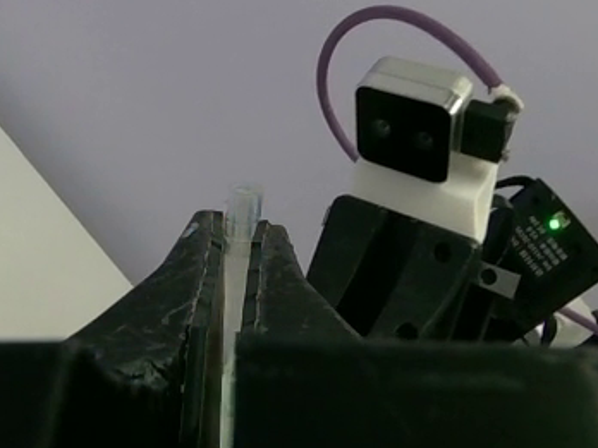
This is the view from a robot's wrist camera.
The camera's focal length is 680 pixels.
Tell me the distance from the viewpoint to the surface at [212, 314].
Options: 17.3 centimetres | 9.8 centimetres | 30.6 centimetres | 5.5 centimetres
9.8 centimetres
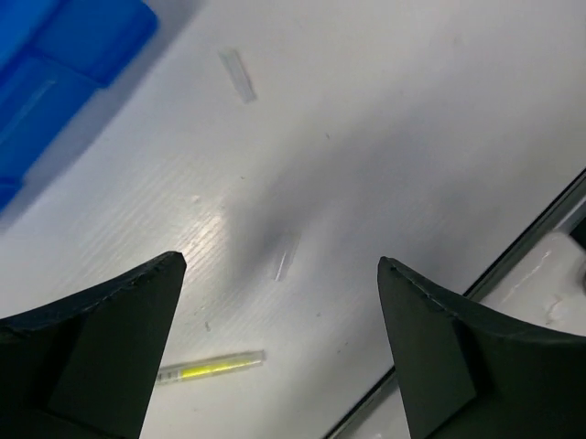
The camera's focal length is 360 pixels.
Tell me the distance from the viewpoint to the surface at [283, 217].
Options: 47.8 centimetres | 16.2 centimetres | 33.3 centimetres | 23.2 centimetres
23.2 centimetres
